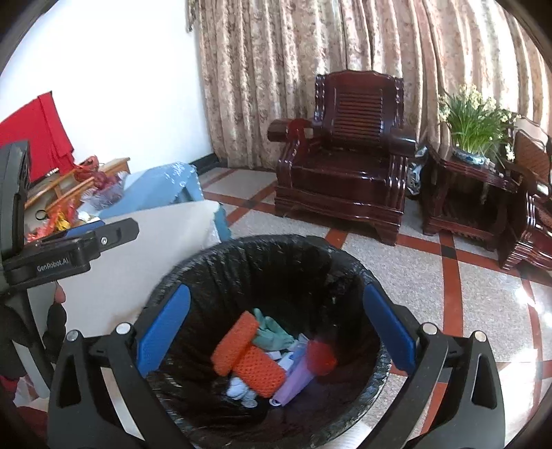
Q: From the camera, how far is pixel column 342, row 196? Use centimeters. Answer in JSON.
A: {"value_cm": 110.1}
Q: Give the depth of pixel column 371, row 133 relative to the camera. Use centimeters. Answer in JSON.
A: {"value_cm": 132.6}
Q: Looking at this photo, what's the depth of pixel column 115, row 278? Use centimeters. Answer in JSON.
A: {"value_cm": 34.3}
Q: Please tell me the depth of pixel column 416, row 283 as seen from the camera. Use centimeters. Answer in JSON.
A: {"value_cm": 81.4}
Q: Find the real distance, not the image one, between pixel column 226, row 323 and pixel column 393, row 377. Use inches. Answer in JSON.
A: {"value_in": 22.0}
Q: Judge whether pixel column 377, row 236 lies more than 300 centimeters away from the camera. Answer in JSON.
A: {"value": false}
